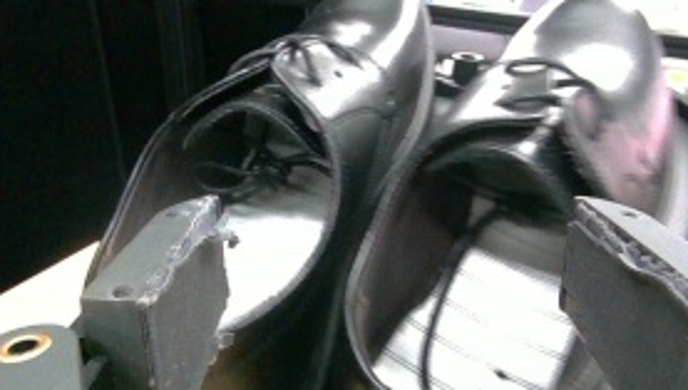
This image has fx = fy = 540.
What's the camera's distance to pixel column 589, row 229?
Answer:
Maybe 3.6in.
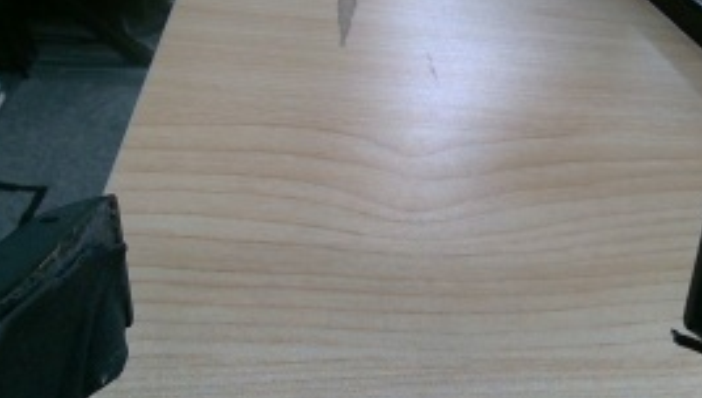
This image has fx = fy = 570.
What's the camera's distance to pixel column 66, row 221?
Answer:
Maybe 3.0in.
